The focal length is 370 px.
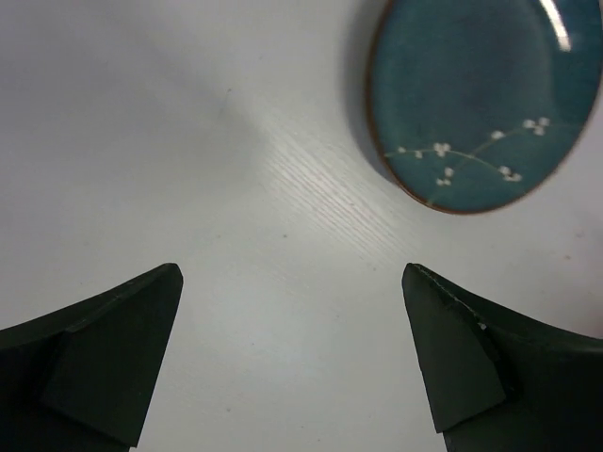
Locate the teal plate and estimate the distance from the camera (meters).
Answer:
(480, 104), 0.309 meters

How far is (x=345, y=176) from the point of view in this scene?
31.2 centimetres

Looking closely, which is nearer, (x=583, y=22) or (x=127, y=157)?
(x=127, y=157)

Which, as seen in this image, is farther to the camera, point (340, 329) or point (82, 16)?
point (340, 329)

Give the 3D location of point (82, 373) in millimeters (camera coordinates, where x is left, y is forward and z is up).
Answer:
(52, 85, -33)

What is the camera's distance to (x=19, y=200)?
26.0 cm

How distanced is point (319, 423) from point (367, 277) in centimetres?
17.6

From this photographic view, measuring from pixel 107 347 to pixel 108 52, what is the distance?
8.92 inches

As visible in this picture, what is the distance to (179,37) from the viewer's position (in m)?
0.251

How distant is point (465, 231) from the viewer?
359 mm

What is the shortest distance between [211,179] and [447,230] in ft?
0.734

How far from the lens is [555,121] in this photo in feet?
1.050

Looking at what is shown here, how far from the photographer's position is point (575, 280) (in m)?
0.417

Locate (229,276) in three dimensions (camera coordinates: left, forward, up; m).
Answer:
(0.064, 0.317, -0.039)

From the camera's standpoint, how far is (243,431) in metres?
0.376

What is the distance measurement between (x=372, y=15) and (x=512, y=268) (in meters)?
0.287

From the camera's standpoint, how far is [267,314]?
33.7 cm
